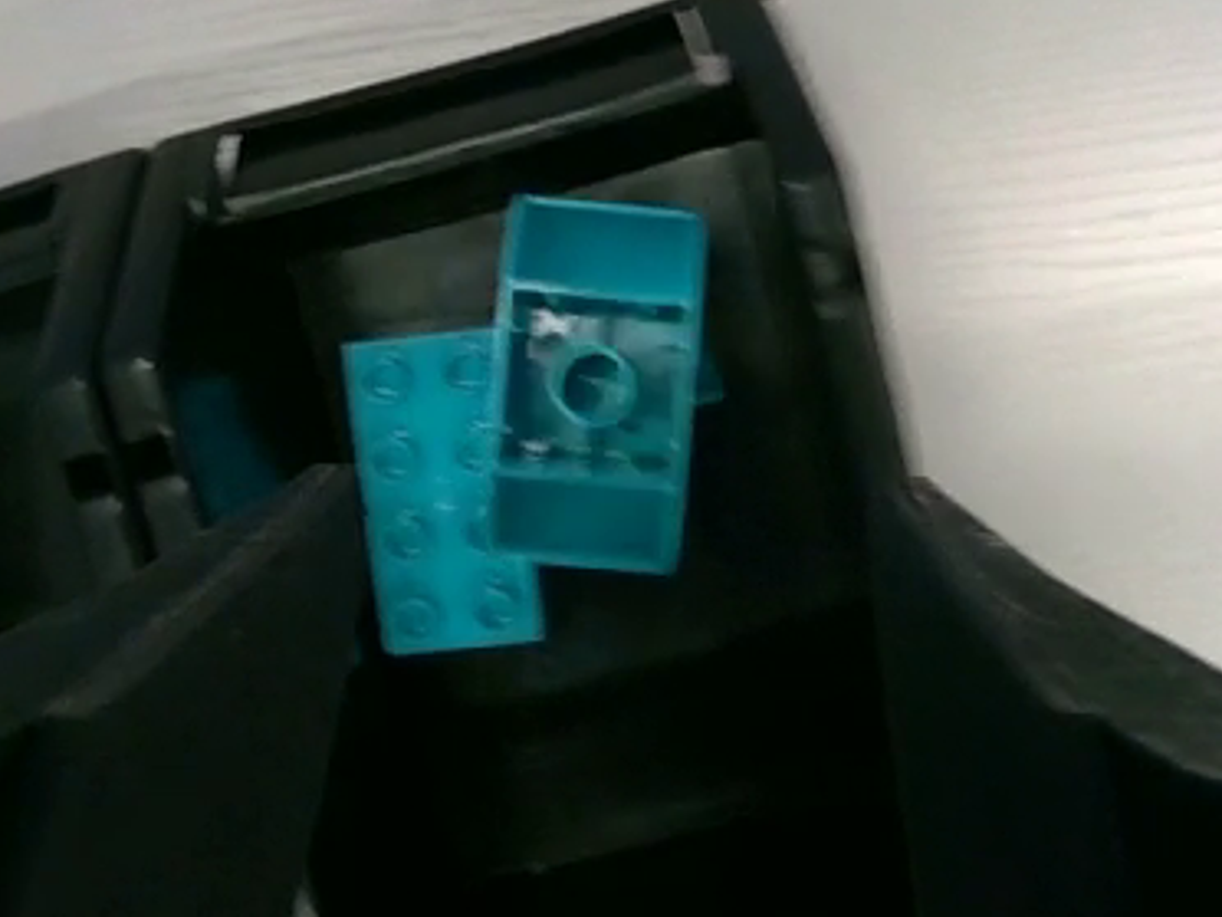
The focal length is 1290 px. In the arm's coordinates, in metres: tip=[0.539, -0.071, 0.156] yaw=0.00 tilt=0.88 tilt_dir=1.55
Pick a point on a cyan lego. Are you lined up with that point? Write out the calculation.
Cyan lego: at (448, 593)
Going straight down, the gripper lands at: (614, 457)
Gap right in the image ≈ -0.034 m
Gap up in the image ≈ -0.031 m
Image right, in the arm's axes = (cos(yaw), sin(yaw)) = (cos(0.00), sin(0.00)) = (1.000, 0.000)
Image up, in the arm's axes = (-sin(yaw), cos(yaw)) = (0.000, 1.000)
Move = gap right × image right + gap up × image up = -0.034 × (1.000, 0.000) + (-0.031) × (0.000, 1.000) = (-0.034, -0.031) m
New position = tip + move = (0.539, -0.071) + (-0.034, -0.031) = (0.505, -0.102) m
Length of the move = √((-0.034)² + (-0.031)²) = 0.046 m
Lined up (within 0.02 m)? 0.046 ≥ 0.02, so no
